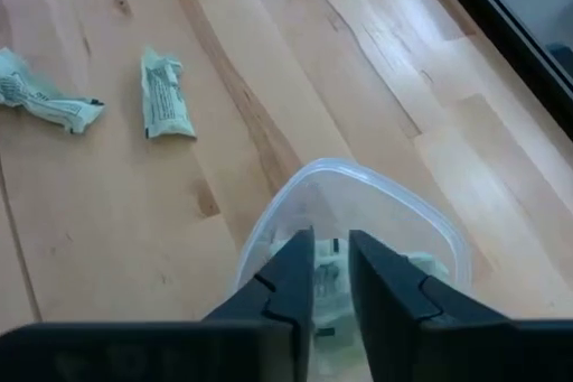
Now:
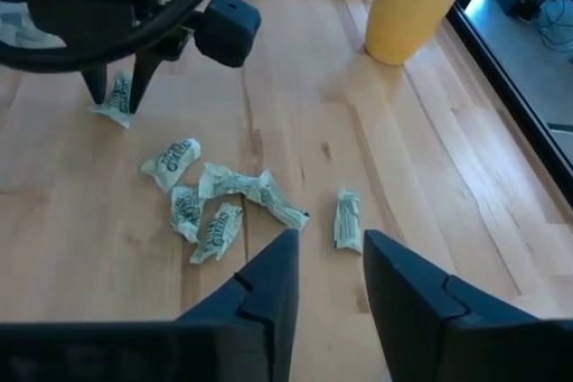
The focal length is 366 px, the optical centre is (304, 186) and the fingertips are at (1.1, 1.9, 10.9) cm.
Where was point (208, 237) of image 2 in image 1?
out of view
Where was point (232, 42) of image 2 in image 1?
out of view
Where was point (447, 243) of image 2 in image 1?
[319, 94]
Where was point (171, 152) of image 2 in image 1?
out of view
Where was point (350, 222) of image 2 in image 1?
[165, 96]
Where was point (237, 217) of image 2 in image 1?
out of view
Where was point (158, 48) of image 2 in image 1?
out of view
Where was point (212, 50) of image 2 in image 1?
out of view
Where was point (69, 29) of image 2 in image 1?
out of view
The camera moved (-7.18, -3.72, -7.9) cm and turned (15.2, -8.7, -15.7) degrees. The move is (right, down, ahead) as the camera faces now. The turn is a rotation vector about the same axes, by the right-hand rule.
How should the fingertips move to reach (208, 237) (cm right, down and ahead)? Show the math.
Match in image 1: out of view, so can't triangulate
Depth by eye ≈ 25.2 cm
Right of the camera = (x - centre x) × depth / focal length = (208 - 304) × 25.2 / 366 = -6.6 cm
Down from the camera = (y - centre y) × depth / focal length = (237 - 186) × 25.2 / 366 = 3.5 cm
Offset = (right, down, depth) - fingertips = (-6.6, 3.5, 25.2) - (1.1, 1.9, 10.9) = (-7.7, 1.6, 14.3) cm
Between the fingers? no
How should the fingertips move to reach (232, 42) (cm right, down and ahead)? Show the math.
Match in image 1: out of view, so can't triangulate
Depth by eye ≈ 25.3 cm
Right of the camera = (x - centre x) × depth / focal length = (232 - 304) × 25.3 / 366 = -5.0 cm
Down from the camera = (y - centre y) × depth / focal length = (42 - 186) × 25.3 / 366 = -10.0 cm
Offset = (right, down, depth) - fingertips = (-5.0, -10.0, 25.3) - (1.1, 1.9, 10.9) = (-6.1, -11.9, 14.4) cm
Between the fingers? no
